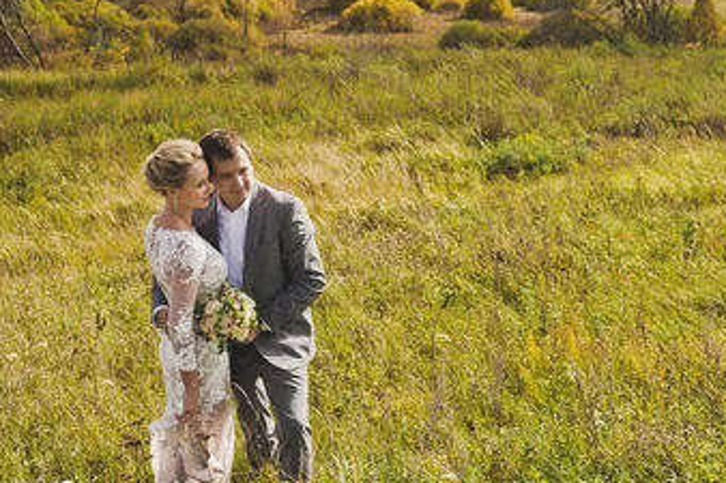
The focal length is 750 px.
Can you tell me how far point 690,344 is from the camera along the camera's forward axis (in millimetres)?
4957

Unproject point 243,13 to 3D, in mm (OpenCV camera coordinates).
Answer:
(-5040, -9740, 32841)

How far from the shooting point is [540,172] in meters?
10.5

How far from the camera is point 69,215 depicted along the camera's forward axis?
1014 cm

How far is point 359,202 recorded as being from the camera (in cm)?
958

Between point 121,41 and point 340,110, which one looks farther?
point 121,41

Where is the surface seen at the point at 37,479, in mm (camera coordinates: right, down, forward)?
(-1609, 1187, 3881)

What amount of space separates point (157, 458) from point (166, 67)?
58.1 feet

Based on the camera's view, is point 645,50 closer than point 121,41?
Yes

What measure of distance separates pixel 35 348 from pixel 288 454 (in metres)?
2.92

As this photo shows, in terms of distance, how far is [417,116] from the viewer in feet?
46.8

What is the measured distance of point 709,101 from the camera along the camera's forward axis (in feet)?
44.1

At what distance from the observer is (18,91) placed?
1866cm

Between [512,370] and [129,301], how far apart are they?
3.55 m

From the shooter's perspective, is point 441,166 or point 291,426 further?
point 441,166

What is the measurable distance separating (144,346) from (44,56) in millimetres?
21912

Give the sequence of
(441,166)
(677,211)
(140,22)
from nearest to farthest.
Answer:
(677,211), (441,166), (140,22)

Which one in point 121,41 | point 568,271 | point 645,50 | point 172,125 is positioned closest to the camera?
point 568,271

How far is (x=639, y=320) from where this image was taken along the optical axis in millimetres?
5296

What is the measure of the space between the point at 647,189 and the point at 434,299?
3956 millimetres

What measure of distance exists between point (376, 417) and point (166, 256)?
177 cm

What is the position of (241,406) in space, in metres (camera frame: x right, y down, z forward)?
(-0.60, 0.83, 3.84)

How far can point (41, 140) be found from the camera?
46.5 ft
